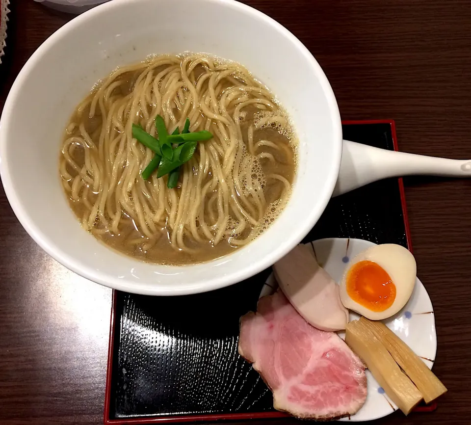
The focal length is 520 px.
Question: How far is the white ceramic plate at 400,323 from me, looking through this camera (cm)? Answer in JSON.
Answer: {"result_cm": 37.8}

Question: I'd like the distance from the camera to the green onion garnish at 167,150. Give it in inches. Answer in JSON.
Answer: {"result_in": 13.3}

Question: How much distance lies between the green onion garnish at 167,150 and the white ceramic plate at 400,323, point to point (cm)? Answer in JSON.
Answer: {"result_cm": 20.7}

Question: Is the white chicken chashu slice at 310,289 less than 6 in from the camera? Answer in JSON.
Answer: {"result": false}

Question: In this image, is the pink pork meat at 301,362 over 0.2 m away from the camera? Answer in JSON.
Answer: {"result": true}

